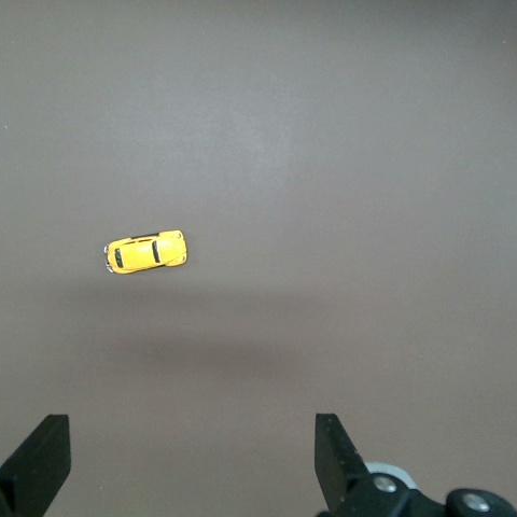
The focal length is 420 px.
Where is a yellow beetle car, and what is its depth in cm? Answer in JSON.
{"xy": [155, 250], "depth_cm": 54.0}
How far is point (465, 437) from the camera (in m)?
0.62
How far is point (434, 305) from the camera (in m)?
0.59
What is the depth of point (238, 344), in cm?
59.3
